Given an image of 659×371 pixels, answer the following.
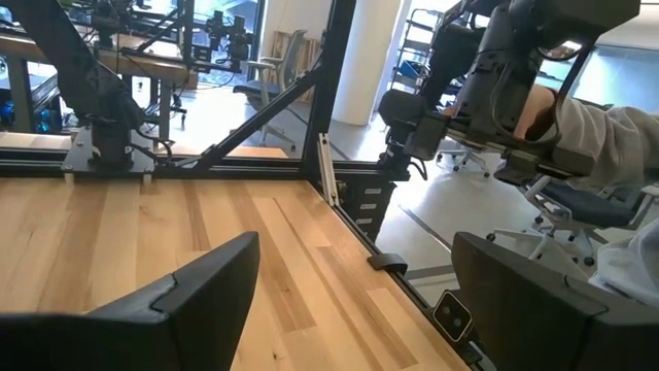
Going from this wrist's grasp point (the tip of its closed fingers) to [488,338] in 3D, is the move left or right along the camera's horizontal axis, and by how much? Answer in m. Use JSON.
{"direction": "right", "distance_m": 0.031}

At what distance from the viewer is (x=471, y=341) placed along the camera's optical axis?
14.86 inches

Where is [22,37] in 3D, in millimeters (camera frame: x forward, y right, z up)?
(1439, -1344, 657)

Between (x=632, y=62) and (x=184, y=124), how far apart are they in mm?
5185

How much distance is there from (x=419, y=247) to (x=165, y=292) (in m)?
2.312

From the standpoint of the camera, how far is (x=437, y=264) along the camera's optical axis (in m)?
2.120

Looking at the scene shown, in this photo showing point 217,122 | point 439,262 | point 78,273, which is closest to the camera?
point 78,273

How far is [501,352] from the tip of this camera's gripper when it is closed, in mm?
48

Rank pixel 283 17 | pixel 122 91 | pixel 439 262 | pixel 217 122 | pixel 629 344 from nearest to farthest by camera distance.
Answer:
pixel 629 344 → pixel 122 91 → pixel 439 262 → pixel 217 122 → pixel 283 17

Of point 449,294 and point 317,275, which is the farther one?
point 317,275

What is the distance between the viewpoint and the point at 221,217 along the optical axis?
0.520 m

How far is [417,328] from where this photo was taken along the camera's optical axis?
0.399 m

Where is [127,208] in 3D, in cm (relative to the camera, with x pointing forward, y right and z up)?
(48.7, -30.1, -2.9)

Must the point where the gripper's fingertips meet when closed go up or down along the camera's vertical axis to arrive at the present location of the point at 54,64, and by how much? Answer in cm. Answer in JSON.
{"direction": "up", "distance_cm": 18.4}

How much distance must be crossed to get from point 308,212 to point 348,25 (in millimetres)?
348

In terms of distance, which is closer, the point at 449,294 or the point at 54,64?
the point at 449,294

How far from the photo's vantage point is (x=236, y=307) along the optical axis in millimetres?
85

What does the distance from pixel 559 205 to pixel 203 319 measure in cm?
260.8

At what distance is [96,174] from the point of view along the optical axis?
523 millimetres

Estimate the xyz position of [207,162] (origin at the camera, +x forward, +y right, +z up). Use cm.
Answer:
(61.5, -22.9, 4.9)

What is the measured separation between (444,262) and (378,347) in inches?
76.86

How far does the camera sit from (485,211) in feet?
10.117

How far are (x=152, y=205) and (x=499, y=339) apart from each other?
53.2cm

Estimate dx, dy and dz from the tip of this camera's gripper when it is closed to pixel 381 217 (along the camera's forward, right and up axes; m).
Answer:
(0.755, 0.119, -0.056)

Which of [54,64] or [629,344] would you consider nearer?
[629,344]

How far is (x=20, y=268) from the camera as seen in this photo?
348mm

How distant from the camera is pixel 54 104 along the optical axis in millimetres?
2004
